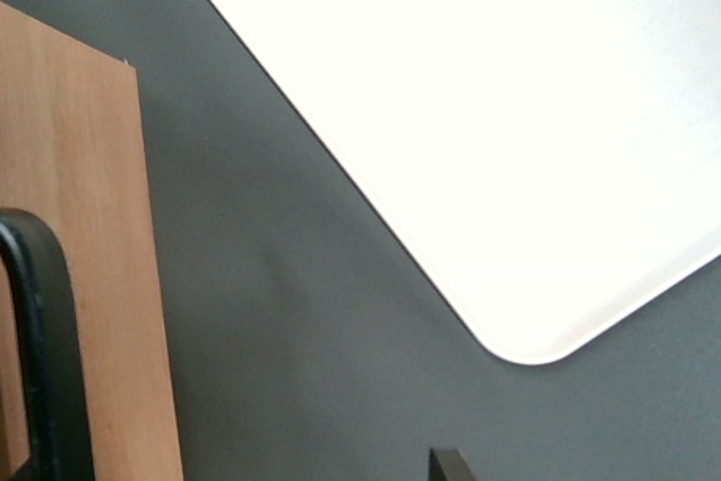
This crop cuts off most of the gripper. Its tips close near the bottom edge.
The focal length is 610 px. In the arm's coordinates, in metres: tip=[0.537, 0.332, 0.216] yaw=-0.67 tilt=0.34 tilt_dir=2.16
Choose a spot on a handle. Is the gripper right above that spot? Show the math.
Handle: pixel (52, 391)
Where the gripper would land: (390, 323)
Error right in the picture ≈ -0.023 m
Error up in the picture ≈ 0.027 m, after correcting for the viewing angle (in raw pixels, the point is below the landing spot)
Picture right, in the arm's axes = (cos(yaw), sin(yaw)) = (cos(-0.67), sin(-0.67)) = (0.784, -0.621)
Picture up, in the arm's axes = (-sin(yaw), cos(yaw)) = (0.621, 0.784)
Move = error right * picture right + error up * picture up = -0.023 * (0.784, -0.621) + 0.027 * (0.621, 0.784) = (-0.001, 0.035) m
New position = tip + move = (0.537, 0.332) + (-0.001, 0.035) = (0.536, 0.367) m
Length of the move = sqrt((-0.001)^2 + 0.035^2) = 0.035 m
Lined up (within 0.02 m)? 0.035 >= 0.02, so no
